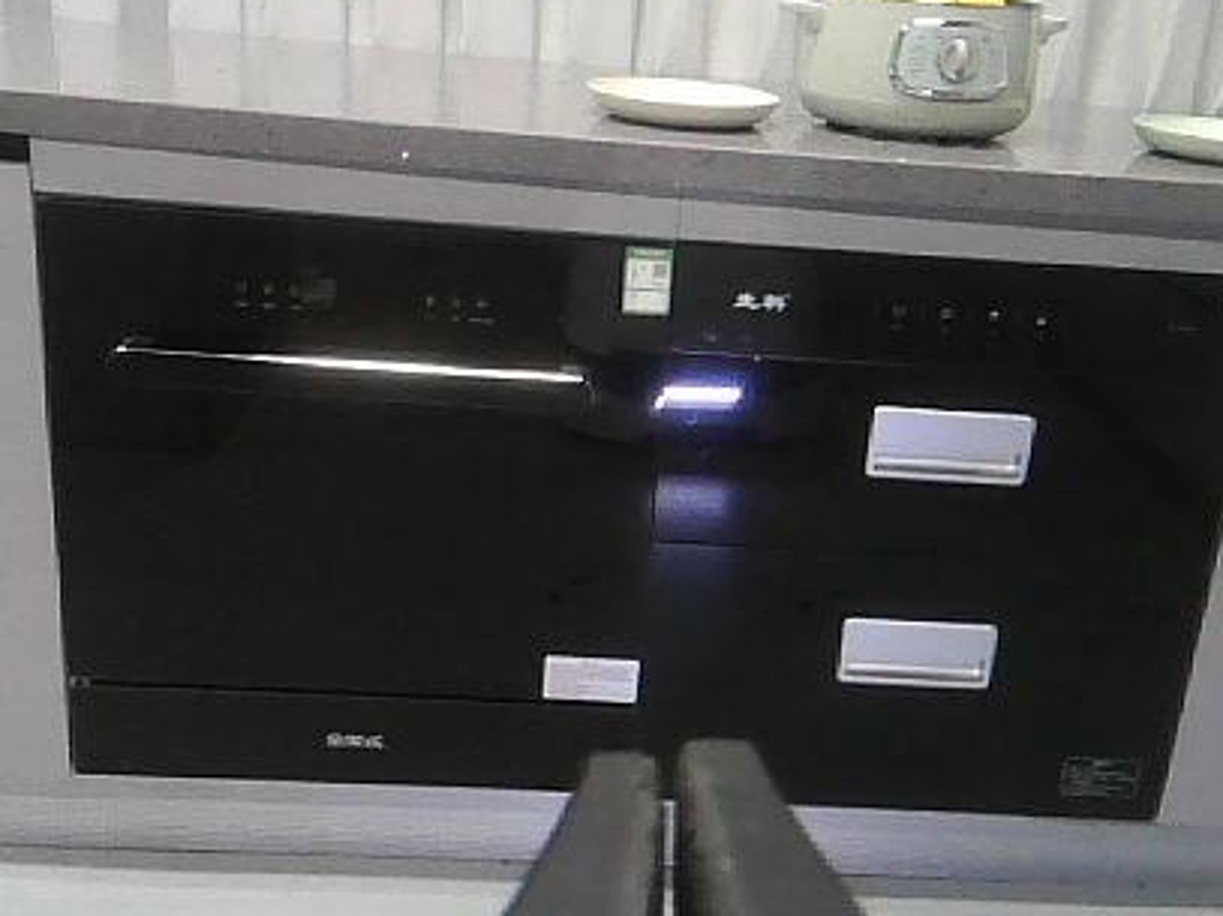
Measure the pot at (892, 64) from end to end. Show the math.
Real size ~ 23.1 cm
Edge pixels: (803, 59), (1033, 73)
Apparent size = sqrt((1033 - 803)**2 + (73 - 59)**2) = 230 px
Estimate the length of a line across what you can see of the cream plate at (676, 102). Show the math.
Real size ~ 17.4 cm
Edge pixels: (595, 97), (772, 108)
Apparent size = sqrt((772 - 595)**2 + (108 - 97)**2) = 177 px
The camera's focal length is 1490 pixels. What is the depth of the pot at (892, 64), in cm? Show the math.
Distance = focal length * real size / apparent size = 1490 * 23.1 / 230 = 149.6 cm
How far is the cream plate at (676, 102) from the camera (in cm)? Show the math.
Distance = focal length * real size / apparent size = 1490 * 17.4 / 177 = 146.5 cm
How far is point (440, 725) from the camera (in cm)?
158.4
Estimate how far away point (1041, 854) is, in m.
1.689
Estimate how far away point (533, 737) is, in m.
1.598
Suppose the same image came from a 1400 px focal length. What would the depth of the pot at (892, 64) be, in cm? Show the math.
Distance = focal length * real size / apparent size = 1400 * 23.1 / 230 = 140.6 cm
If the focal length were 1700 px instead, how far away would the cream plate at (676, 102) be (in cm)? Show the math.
Distance = focal length * real size / apparent size = 1700 * 17.4 / 177 = 167.1 cm
